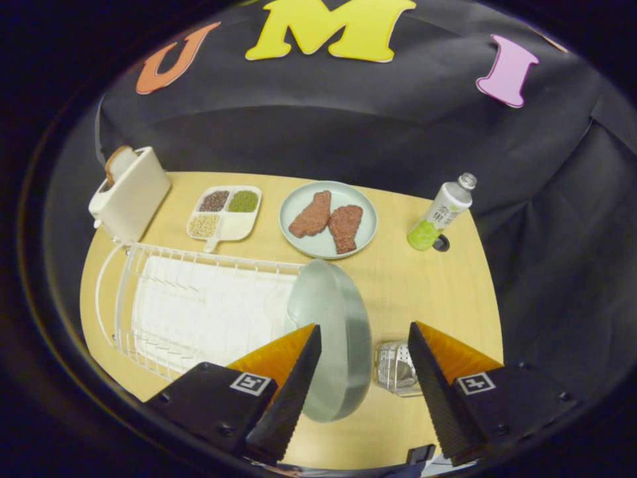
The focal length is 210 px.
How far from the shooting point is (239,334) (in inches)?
12.00

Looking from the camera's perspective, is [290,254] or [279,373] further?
[290,254]

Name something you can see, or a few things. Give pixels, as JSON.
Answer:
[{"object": "pale green plate", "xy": [333, 332]}]

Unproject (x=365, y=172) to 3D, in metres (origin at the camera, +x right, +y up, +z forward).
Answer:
(0.130, 0.223, 0.582)

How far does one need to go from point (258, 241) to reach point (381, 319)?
28.7cm

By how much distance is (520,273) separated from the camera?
531mm

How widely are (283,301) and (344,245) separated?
162mm

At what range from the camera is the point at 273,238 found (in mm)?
428

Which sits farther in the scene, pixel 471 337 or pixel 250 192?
pixel 250 192

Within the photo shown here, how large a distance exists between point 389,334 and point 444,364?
0.270 metres

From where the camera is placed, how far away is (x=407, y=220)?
18.58 inches

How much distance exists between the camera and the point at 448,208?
0.978ft

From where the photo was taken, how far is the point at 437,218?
1.078 feet

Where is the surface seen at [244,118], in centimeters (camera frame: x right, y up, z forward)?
(-21.4, 35.0, 44.3)

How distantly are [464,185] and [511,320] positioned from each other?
750mm

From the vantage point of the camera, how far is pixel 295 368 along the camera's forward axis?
0.089 m

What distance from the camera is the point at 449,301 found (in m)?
0.348

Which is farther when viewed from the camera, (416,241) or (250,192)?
(250,192)
